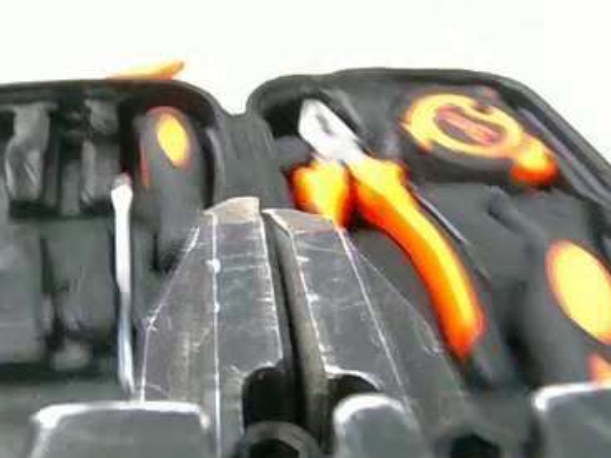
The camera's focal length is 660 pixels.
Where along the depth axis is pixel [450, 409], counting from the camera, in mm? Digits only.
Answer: 65
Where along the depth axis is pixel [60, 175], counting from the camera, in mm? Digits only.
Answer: 250
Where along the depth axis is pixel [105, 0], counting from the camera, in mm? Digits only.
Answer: 402
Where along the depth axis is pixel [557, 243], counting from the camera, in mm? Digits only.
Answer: 239
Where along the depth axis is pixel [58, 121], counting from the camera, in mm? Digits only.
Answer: 268
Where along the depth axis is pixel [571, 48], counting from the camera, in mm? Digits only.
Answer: 421
